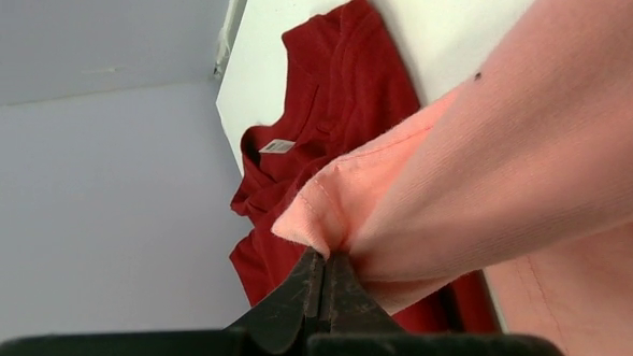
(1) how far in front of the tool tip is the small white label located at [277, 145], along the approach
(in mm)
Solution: About 141 mm.
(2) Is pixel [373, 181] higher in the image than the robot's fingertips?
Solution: Yes.
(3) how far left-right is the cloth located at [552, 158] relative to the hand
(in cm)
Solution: I'd say 5.6 cm right.
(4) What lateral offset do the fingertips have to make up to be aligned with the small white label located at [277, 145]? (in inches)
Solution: 1.7 in left, more or less.
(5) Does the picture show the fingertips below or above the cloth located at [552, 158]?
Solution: The fingertips appear below the cloth located at [552, 158] in the picture.
